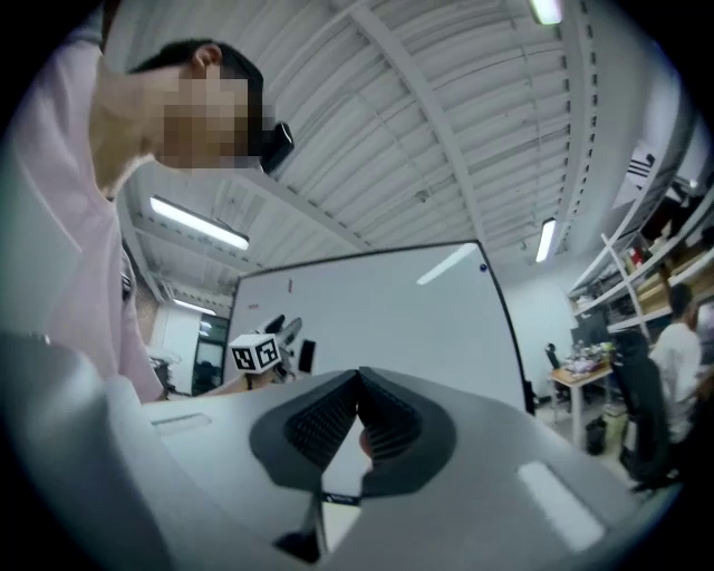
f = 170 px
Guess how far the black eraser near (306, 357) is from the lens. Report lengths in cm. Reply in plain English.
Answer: Relative to the camera, the black eraser near (306, 357) sits at a depth of 54.3 centimetres.
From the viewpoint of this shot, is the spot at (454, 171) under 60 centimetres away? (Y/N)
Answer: N
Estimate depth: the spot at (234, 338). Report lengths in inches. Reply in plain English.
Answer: From the viewpoint of this photo, the spot at (234, 338) is 25.5 inches away.
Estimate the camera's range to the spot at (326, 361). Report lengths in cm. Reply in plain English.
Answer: The distance between the lens and the spot at (326, 361) is 53.5 centimetres.
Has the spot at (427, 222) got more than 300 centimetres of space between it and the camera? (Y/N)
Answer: N
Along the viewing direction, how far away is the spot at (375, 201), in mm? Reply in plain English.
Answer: Relative to the camera, the spot at (375, 201) sits at a depth of 1834 millimetres.
